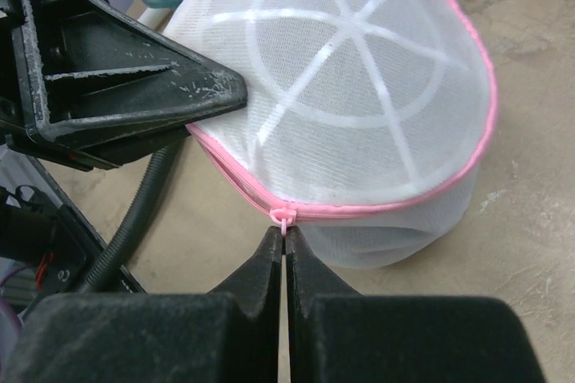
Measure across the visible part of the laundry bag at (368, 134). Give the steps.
Real size: about 12.9 cm
Opposite edges: (192, 134), (490, 134)
Apparent size = 490 - 192 = 298 px
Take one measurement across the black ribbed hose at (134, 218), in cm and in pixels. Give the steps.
Real size: about 2.8 cm
Opposite edges: (126, 214), (150, 227)
Apparent size = sqrt((150 - 126)^2 + (227 - 214)^2) = 27 px
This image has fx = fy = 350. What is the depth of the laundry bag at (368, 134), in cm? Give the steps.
Depth = focal length * real size / apparent size = 350 * 12.9 / 298 = 15.2 cm
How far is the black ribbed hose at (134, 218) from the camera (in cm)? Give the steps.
Depth = focal length * real size / apparent size = 350 * 2.8 / 27 = 36.3 cm
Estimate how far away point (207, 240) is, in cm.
34.4
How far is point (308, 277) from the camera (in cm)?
8.9
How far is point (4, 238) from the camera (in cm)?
39.1
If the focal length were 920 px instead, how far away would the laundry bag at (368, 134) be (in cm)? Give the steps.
Depth = focal length * real size / apparent size = 920 * 12.9 / 298 = 39.8 cm
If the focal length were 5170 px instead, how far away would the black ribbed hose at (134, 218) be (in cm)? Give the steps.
Depth = focal length * real size / apparent size = 5170 * 2.8 / 27 = 536.1 cm
